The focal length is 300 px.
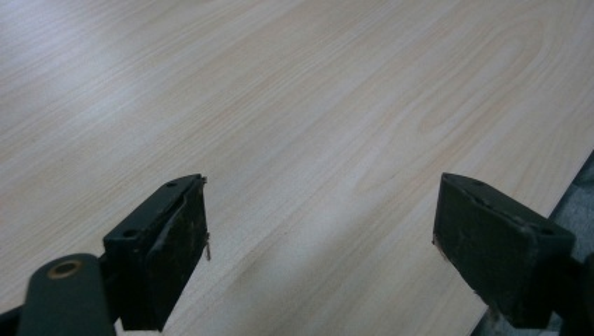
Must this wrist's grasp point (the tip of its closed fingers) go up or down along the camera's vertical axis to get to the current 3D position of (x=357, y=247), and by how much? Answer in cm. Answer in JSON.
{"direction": "down", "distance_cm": 2.7}

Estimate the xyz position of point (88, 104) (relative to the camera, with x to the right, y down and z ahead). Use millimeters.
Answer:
(-123, -38, 180)

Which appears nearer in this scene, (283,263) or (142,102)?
(283,263)

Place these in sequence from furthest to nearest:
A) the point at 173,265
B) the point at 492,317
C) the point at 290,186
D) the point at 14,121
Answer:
the point at 14,121, the point at 290,186, the point at 492,317, the point at 173,265

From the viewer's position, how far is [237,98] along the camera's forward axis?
0.575 ft

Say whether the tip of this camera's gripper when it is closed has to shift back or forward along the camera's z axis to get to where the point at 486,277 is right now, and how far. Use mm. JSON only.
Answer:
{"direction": "back", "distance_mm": 38}

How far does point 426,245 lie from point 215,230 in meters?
0.091

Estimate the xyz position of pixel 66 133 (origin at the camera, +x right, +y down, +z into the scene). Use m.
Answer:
(-0.128, -0.019, 0.168)

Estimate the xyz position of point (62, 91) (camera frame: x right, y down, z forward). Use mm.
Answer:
(-146, -47, 188)

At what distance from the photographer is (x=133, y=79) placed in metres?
0.189

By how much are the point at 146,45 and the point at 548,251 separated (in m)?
0.235

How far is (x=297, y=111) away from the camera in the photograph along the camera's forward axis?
0.551 feet

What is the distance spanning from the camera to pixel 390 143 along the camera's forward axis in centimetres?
15.4

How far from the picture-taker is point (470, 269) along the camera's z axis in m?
0.081

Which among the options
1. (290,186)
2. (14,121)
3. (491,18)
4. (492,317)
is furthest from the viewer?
(491,18)

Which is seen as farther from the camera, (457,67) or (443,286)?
(457,67)

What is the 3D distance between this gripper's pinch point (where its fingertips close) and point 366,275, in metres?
0.042

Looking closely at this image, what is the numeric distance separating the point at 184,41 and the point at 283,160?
4.79 inches

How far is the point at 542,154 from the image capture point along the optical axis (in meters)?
0.147

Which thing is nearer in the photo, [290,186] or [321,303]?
[321,303]

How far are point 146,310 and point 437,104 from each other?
0.163 metres

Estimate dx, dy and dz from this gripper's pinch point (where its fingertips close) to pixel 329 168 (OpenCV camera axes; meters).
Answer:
(0.006, -0.006, 0.036)

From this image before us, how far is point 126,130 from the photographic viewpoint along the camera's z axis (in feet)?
0.548

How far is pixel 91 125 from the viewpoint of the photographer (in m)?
0.171

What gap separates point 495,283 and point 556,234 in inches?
0.73

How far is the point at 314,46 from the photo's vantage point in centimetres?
19.6

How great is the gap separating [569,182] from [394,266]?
3.70 inches
